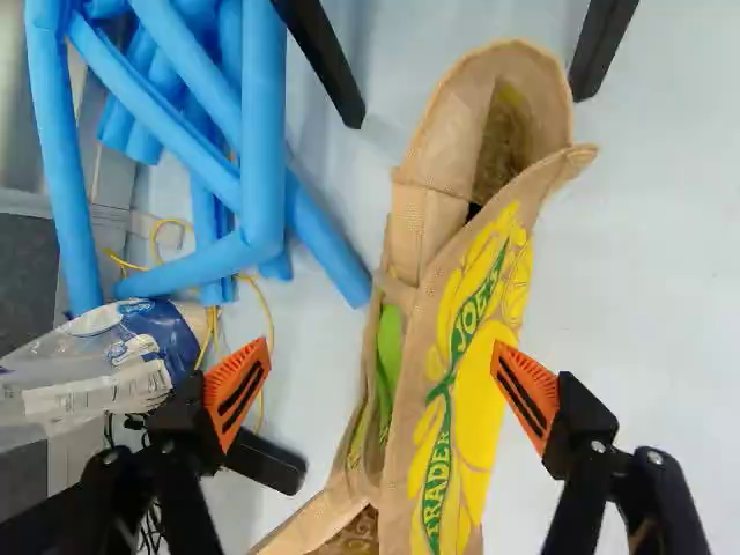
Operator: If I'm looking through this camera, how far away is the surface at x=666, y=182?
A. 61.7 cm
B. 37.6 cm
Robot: B.
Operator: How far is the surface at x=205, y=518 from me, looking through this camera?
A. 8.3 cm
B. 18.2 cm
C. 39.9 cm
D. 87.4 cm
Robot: A.
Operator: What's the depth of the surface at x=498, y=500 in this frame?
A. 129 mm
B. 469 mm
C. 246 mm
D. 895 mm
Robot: B.
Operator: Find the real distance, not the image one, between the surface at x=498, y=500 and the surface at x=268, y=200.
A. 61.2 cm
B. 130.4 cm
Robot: A.
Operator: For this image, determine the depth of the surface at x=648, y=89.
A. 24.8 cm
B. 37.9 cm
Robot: B.
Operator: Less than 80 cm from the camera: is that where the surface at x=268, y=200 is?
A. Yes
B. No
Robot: A.
